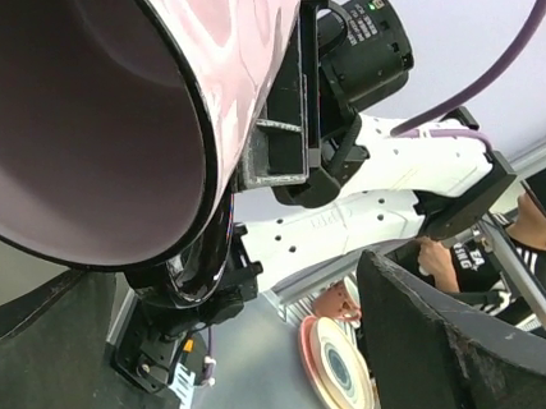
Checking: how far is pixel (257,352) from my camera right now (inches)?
Roughly 30.0 inches from the viewpoint.
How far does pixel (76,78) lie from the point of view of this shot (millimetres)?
145 millimetres, roughly.
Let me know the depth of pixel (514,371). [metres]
It's about 0.066 metres away.
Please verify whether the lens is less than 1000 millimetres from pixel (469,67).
yes
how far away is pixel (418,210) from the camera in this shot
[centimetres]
Pixel (418,210) sits about 55.0 centimetres away.
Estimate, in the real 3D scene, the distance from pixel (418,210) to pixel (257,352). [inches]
Roughly 14.0 inches.
